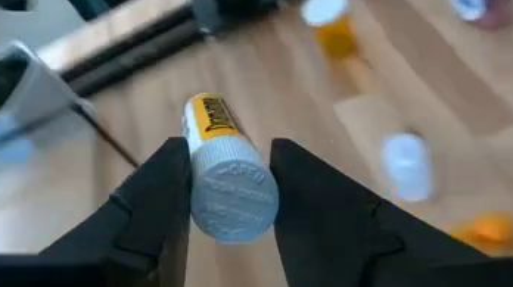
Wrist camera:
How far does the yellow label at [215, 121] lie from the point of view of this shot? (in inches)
I'd estimate 4.8 in.

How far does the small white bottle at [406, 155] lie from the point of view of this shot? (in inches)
I'd estimate 14.6 in.

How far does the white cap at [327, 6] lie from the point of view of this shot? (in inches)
I'd estimate 20.1 in.

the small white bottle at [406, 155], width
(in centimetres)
Probably around 3.4 cm.

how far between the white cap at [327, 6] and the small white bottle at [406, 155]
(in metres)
Approximately 0.197 m.

